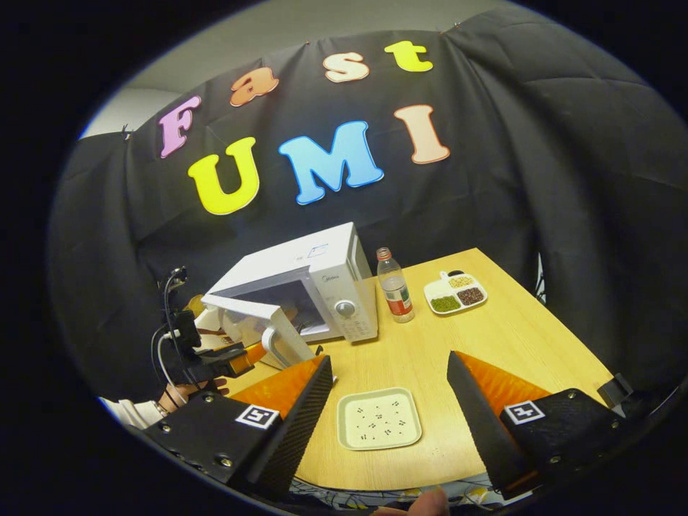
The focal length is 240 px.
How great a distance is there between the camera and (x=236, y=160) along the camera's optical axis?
27.90 inches

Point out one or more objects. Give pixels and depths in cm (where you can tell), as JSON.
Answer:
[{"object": "divided dish", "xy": [456, 292], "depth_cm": 56.0}, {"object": "table", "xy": [500, 337], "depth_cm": 37.5}, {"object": "microwave", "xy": [299, 286]}, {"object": "empty tray", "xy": [378, 418], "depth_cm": 31.5}, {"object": "bottle", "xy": [394, 294], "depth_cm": 52.0}]

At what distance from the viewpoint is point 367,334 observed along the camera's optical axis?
0.513m

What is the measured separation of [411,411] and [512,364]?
8.45 inches

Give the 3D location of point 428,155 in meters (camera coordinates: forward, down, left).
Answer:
(0.667, -0.396, -0.270)

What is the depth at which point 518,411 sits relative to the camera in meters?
0.050

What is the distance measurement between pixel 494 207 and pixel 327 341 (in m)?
0.756

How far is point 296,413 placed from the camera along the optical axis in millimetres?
80

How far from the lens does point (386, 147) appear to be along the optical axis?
0.671 m

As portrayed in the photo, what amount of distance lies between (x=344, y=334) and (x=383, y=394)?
0.193m

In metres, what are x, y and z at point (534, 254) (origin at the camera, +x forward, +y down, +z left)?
(0.689, -0.020, -0.756)

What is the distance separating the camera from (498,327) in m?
0.401

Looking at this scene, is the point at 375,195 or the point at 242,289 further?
the point at 375,195

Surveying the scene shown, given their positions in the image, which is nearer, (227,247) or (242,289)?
(242,289)

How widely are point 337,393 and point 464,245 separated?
27.15 inches

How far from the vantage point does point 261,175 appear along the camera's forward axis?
0.727 meters

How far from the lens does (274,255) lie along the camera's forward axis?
633 millimetres
